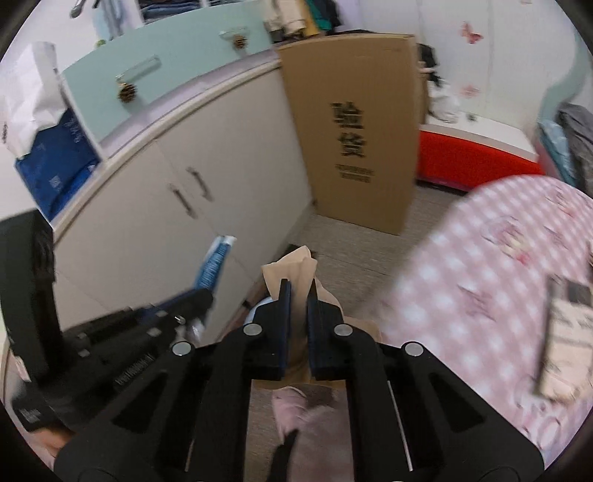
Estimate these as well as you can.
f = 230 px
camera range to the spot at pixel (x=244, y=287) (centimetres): 87.0
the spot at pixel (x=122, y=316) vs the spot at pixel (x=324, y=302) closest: spot at pixel (x=324, y=302)
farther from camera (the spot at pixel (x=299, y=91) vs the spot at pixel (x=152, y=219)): spot at pixel (x=299, y=91)
